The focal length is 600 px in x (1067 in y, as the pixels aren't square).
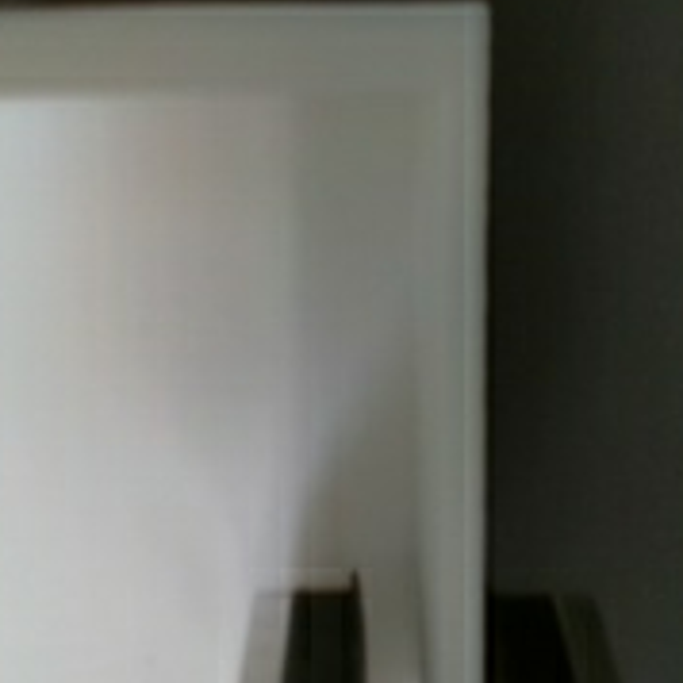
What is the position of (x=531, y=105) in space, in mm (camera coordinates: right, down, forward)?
(55, -38, 171)

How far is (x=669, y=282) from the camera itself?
17.6 centimetres

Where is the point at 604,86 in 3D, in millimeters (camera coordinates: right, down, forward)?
(76, -41, 170)

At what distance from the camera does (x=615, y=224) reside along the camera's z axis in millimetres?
174

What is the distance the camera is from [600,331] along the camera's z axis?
0.178 meters

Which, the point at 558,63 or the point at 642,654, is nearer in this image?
the point at 558,63

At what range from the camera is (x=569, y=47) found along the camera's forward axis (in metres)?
0.168

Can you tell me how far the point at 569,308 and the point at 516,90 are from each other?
0.132ft

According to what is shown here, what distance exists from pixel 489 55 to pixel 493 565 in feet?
0.287

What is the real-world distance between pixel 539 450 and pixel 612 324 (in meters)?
0.030

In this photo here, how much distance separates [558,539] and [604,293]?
45 millimetres

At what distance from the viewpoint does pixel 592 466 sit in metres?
0.183

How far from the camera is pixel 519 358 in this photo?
18.0cm

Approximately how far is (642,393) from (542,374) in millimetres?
31

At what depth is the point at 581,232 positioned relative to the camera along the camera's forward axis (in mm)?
175

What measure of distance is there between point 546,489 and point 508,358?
1.05 inches

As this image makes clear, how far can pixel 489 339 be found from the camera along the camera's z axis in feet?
0.587

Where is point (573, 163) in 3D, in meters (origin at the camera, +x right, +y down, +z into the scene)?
(0.068, -0.029, 0.172)

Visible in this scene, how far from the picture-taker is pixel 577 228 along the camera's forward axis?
175 millimetres
